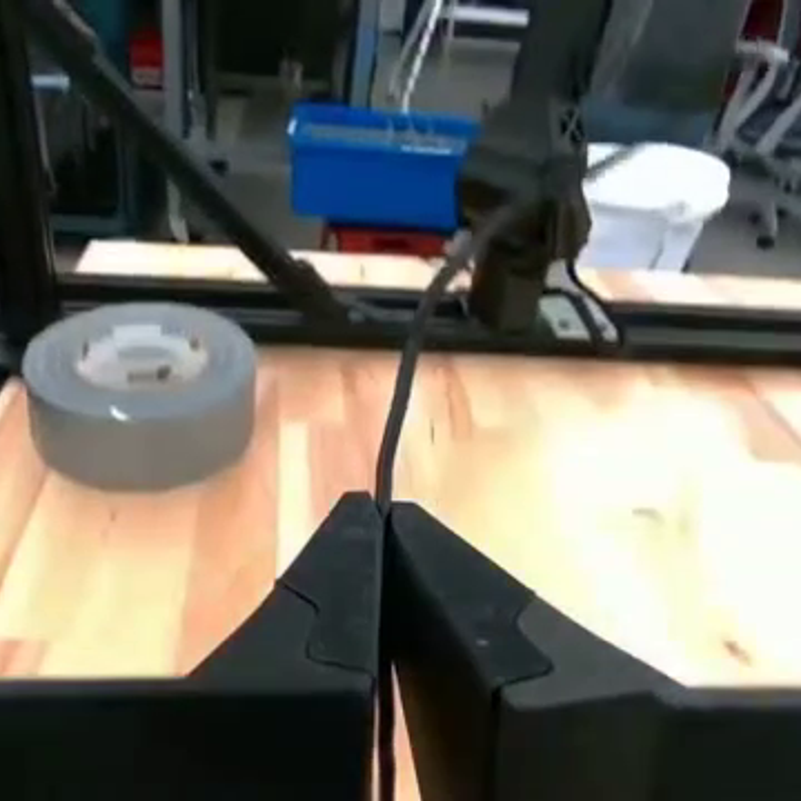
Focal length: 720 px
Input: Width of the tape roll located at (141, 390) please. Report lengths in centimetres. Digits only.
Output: 12.2
